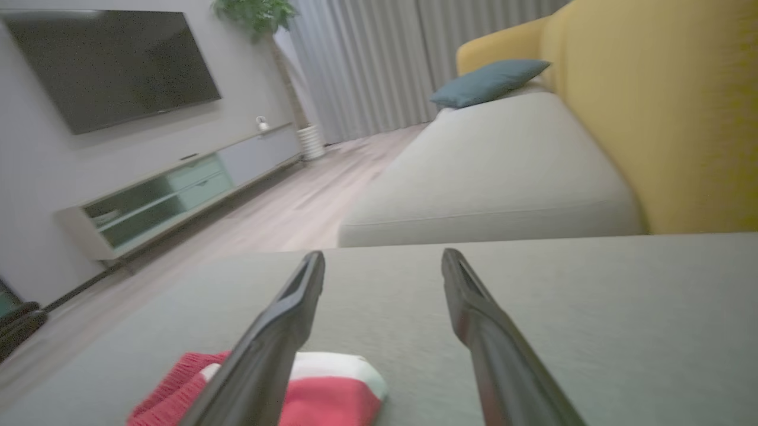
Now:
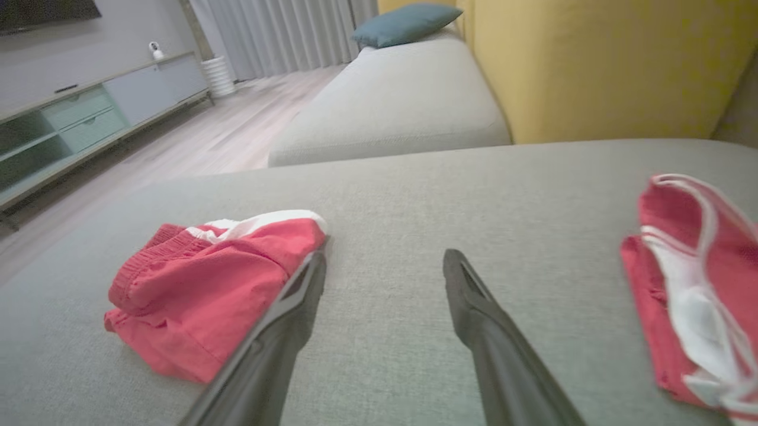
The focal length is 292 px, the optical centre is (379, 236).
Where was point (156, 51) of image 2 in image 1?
[262, 123]
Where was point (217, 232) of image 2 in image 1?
hidden
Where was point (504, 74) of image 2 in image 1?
[623, 131]
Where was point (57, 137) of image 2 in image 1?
[175, 197]
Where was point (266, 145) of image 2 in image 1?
[345, 204]
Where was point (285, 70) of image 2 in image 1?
[368, 133]
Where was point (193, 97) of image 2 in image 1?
[289, 161]
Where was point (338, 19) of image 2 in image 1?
[418, 84]
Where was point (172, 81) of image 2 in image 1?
[272, 148]
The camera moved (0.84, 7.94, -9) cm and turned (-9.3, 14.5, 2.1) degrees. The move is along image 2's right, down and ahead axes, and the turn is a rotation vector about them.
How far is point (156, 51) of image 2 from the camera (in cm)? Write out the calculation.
Match in image 1: (262, 123)
Lens distortion: too large to triangulate
Estimated depth ~ 253.9 cm
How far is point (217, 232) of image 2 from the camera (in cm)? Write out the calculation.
Match in image 1: hidden, so can't triangulate
Estimated depth ~ 29.8 cm
